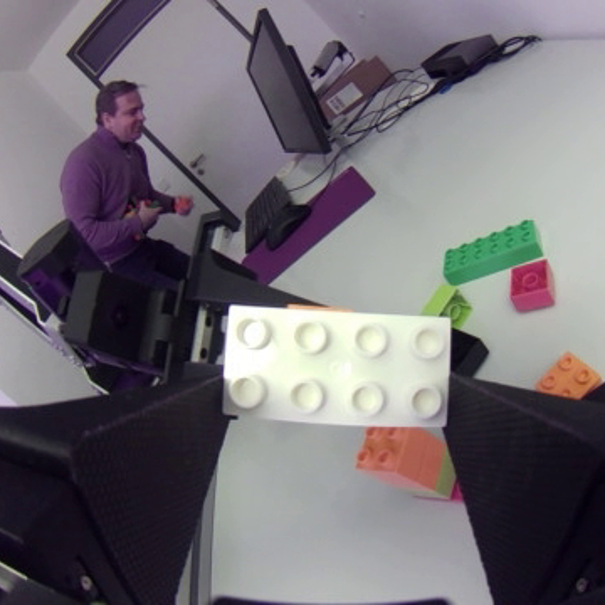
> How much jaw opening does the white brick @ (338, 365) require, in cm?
3.5cm
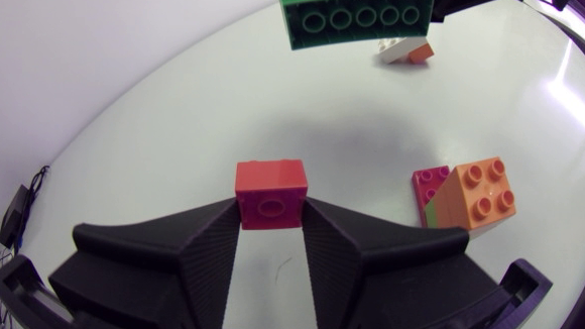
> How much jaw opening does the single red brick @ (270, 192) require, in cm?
3.2cm
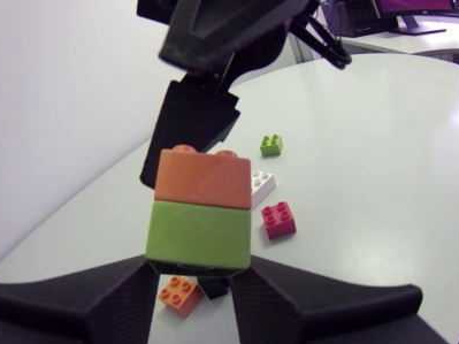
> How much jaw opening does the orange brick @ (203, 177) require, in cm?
1.8cm
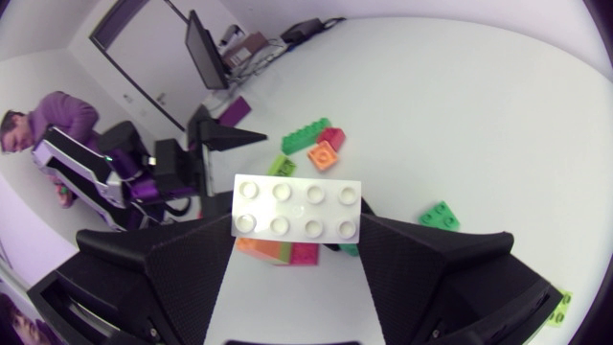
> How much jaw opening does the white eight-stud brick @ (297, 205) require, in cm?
3.4cm
